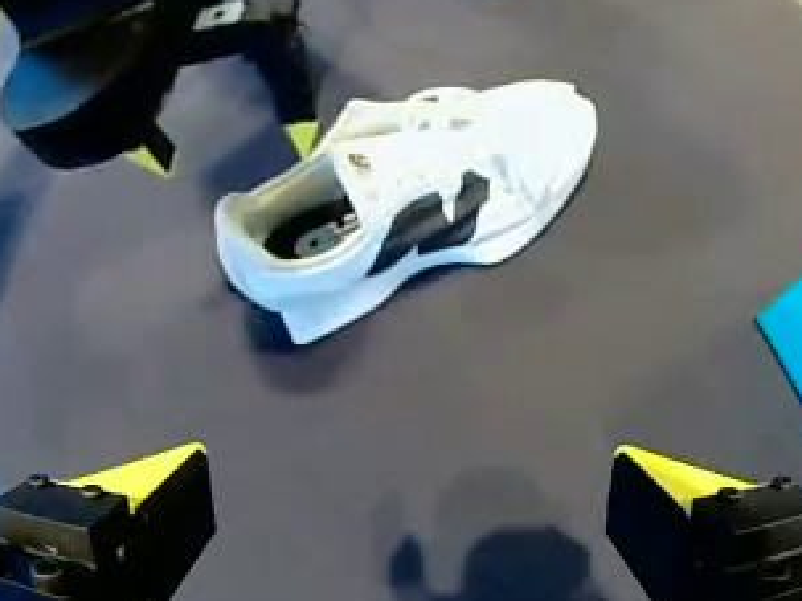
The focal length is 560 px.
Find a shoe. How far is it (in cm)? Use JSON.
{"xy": [416, 199], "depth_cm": 33.8}
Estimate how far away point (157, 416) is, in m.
0.39
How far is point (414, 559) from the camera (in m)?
0.33
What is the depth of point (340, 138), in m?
0.35
